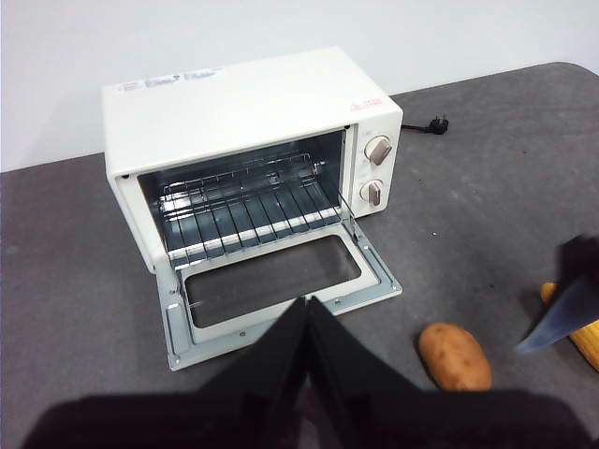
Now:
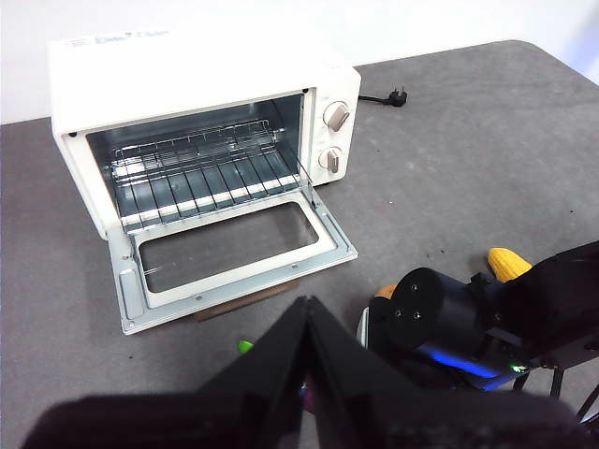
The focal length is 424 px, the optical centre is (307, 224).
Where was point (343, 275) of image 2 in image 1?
[387, 311]
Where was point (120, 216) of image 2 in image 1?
[167, 250]
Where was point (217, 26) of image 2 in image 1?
[260, 66]
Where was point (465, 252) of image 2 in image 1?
[516, 286]
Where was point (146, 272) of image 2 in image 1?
[191, 306]
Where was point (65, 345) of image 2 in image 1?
[114, 379]
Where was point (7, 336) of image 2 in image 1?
[59, 369]
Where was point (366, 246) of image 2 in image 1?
[410, 281]
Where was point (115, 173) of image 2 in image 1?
[163, 208]
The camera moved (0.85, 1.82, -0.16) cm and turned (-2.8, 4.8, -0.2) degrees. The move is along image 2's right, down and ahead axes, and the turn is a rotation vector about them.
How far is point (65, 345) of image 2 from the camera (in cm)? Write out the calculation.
In image 1: (114, 379)
Lens distortion: small
With the camera's turn undone = (114, 379) rotated by (2.8, -4.8, 0.2) degrees = (73, 361)
Parallax in y = 361 - 345 = 16 px
Pixels from centre = 361 - 224 = 137 px
Depth = (focal length × move down - pixels from centre × move ahead) / parallax = (424 × 1.82 - 137 × (-0.16)) / 16 = (771.68 - (-21.92)) / 16 = 793.6 / 16 = 49.6 cm
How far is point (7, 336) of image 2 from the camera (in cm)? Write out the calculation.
In image 1: (59, 369)
Lens distortion: small
With the camera's turn undone = (59, 369) rotated by (2.8, -4.8, 0.2) degrees = (13, 352)
Parallax in y = 352 - 336 = 16 px
Pixels from centre = 352 - 224 = 128 px
Depth = (focal length × move down - pixels from centre × move ahead) / parallax = (424 × 1.82 - 128 × (-0.16)) / 16 = (771.68 - (-20.48)) / 16 = 792.16 / 16 = 49.5 cm
